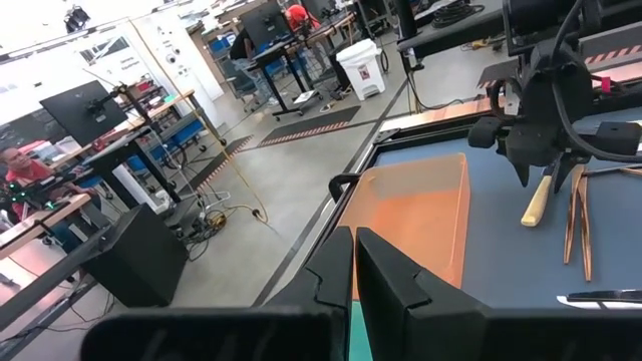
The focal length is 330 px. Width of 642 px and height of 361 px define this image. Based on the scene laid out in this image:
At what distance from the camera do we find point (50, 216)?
6.937 ft

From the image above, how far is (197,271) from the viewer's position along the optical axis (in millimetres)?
2446

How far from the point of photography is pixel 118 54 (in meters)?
4.840

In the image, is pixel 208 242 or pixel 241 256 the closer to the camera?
pixel 241 256

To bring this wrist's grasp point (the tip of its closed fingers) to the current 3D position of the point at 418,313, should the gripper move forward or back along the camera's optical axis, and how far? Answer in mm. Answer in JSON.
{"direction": "back", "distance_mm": 54}

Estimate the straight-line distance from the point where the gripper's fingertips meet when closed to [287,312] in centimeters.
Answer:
7.6

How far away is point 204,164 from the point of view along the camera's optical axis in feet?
14.684

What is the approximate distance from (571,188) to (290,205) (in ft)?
7.617

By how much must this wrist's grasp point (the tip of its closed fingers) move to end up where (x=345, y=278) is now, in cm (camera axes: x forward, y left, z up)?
(-4.1, 0.6, -0.1)

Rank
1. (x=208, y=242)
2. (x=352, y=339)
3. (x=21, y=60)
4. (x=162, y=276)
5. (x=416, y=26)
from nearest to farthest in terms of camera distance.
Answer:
1. (x=352, y=339)
2. (x=416, y=26)
3. (x=162, y=276)
4. (x=208, y=242)
5. (x=21, y=60)

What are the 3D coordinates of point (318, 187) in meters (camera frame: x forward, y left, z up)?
(2.738, 0.045, -0.029)

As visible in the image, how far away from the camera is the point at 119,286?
210.6 cm

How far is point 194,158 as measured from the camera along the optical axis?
4902mm

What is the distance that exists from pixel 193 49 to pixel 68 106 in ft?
10.934

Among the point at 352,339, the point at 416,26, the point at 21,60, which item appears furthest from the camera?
the point at 21,60

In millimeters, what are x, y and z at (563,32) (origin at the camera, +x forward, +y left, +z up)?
(296, -221, 139)

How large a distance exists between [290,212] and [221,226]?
733mm

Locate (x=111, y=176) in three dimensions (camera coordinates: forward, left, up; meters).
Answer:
(2.926, 1.925, 0.060)

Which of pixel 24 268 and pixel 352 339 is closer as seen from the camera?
pixel 352 339

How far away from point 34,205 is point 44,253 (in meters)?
0.398

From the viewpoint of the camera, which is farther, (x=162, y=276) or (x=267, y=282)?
(x=162, y=276)

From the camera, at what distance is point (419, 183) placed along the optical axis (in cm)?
57.7

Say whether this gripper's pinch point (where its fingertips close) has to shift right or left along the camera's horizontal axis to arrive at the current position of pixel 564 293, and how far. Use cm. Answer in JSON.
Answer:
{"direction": "right", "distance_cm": 24.6}

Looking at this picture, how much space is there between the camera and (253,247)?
2394 millimetres

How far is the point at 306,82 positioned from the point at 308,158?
207.2 cm

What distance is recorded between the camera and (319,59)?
4968 mm

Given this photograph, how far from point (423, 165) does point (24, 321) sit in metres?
3.124
